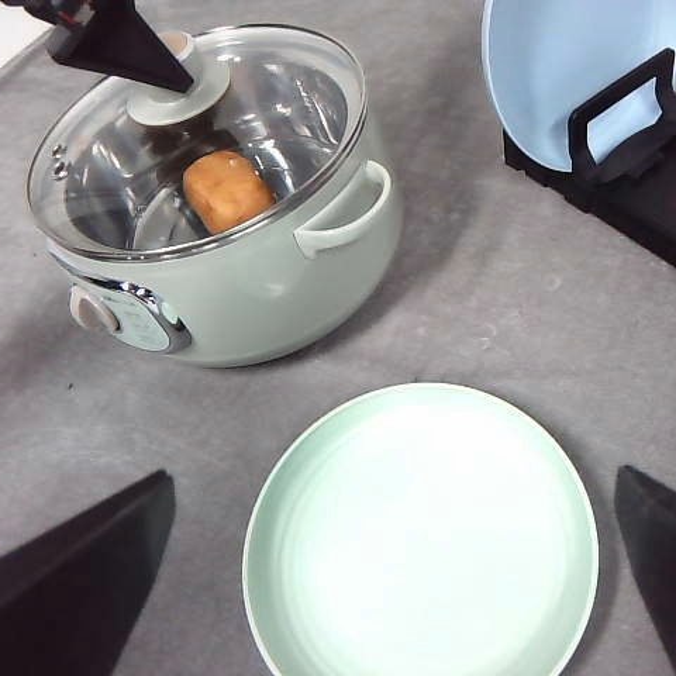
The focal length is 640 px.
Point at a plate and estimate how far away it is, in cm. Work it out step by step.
Location: (421, 535)
Endpoints: (248, 529), (595, 529)
Span in pixels = 595 - 248 = 347 px
Physical span ≈ 19.8 cm
Distance from the camera = focal length * physical span / span in pixels = 640 * 19.8 / 347 = 36.5 cm
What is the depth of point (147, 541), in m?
0.100
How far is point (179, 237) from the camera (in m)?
0.518
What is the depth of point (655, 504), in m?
0.097
